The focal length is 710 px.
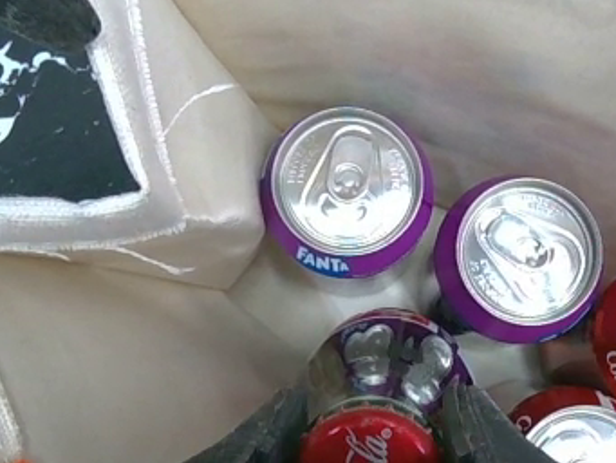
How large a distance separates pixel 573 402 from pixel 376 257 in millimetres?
89

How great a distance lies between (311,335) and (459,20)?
187 millimetres

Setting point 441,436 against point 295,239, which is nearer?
point 441,436

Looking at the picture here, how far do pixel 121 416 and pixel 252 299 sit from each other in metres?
0.165

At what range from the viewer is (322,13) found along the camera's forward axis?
22.6 centimetres

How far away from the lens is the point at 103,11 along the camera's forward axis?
13.6 centimetres

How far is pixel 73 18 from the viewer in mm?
118

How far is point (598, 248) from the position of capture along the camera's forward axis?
249 millimetres

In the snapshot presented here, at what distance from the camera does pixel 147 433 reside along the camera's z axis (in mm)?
206

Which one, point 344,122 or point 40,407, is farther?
point 344,122

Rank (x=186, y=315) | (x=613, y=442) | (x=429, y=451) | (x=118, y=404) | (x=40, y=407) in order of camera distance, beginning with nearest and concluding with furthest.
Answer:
(x=429, y=451)
(x=40, y=407)
(x=118, y=404)
(x=613, y=442)
(x=186, y=315)

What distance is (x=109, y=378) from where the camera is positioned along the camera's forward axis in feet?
0.660

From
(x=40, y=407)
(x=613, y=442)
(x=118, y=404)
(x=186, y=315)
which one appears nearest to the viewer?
(x=40, y=407)

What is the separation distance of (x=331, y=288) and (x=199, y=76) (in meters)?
0.172

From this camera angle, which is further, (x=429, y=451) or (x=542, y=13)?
(x=542, y=13)

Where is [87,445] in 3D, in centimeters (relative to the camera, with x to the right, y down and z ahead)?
(-5.3, 5.2, 17.6)

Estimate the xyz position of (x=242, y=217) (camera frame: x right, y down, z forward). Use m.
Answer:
(-0.020, -0.004, 0.239)

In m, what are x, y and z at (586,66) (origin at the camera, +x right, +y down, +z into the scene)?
(0.088, -0.052, 0.221)

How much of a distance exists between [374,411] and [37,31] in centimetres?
8.0

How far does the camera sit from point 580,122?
250 mm

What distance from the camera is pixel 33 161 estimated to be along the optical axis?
0.392 meters

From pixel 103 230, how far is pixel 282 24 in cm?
12.0

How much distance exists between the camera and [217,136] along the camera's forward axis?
21.6 cm
